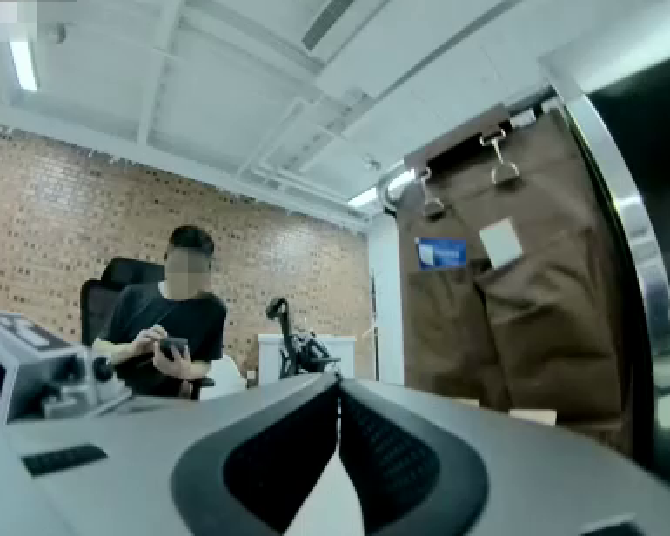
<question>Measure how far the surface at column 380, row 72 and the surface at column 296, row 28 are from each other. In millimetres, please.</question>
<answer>800 millimetres</answer>
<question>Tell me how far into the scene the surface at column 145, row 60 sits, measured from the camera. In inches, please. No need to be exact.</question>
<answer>63 inches</answer>
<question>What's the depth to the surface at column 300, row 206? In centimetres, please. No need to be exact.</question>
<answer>369 centimetres</answer>
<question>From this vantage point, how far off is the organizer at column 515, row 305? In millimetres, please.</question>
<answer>204 millimetres</answer>
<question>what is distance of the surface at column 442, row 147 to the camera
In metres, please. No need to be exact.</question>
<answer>0.31 metres</answer>
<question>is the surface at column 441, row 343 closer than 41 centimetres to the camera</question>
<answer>yes</answer>
